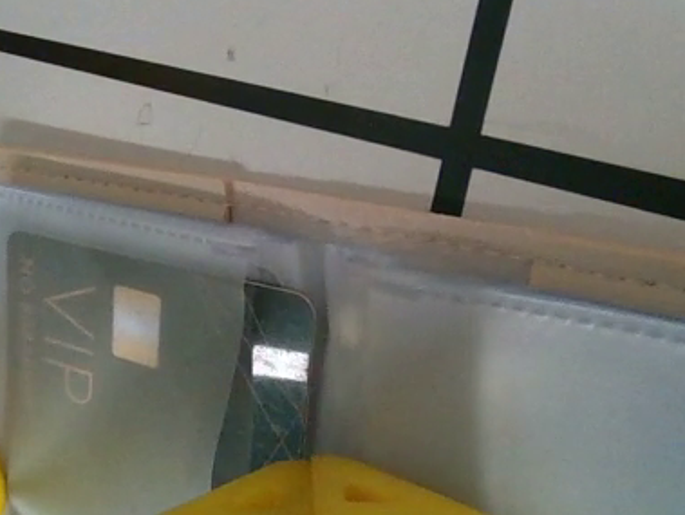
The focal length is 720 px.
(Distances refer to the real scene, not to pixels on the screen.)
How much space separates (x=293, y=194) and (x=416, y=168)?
1.8 centimetres

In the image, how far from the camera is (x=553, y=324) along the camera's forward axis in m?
0.079

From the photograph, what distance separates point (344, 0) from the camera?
0.090 meters

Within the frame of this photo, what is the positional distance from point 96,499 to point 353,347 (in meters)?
0.053

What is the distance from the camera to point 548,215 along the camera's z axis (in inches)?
3.19

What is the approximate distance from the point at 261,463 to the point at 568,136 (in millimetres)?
57

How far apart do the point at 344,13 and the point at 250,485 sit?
5.9 cm

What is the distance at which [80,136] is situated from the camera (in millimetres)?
118

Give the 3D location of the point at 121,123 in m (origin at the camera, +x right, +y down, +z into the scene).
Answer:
(-0.036, -0.022, 0.112)

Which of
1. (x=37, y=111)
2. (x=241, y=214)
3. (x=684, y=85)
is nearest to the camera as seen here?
(x=684, y=85)

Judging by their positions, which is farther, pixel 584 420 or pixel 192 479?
pixel 192 479

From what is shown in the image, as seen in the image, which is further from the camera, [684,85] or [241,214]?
[241,214]

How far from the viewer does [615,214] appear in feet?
0.254

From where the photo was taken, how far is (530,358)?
0.265ft

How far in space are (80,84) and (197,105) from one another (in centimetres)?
2.6

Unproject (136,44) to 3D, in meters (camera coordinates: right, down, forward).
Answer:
(-0.032, -0.033, 0.109)

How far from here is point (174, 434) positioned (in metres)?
0.103

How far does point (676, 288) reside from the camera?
0.075 metres

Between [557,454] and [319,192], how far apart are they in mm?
43

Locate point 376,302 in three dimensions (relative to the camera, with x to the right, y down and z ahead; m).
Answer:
(0.004, 0.005, 0.088)

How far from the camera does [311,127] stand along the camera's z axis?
0.311 ft

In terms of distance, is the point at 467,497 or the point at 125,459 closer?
the point at 467,497

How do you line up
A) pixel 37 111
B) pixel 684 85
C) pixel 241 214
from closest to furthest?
pixel 684 85
pixel 241 214
pixel 37 111
